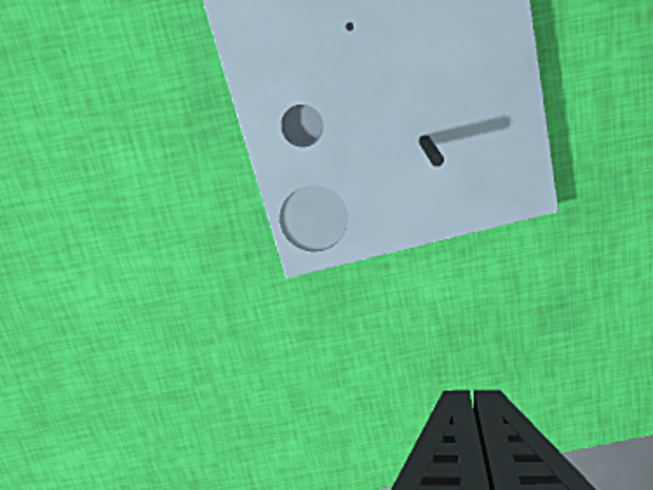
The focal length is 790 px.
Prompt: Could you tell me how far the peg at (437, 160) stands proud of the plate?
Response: 0.05 meters

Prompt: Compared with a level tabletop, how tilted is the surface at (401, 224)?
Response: 0 deg

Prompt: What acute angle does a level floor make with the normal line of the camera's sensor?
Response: 71 deg

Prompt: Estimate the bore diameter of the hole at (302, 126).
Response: 0.02 meters

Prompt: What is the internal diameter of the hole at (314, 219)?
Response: 0.04 meters

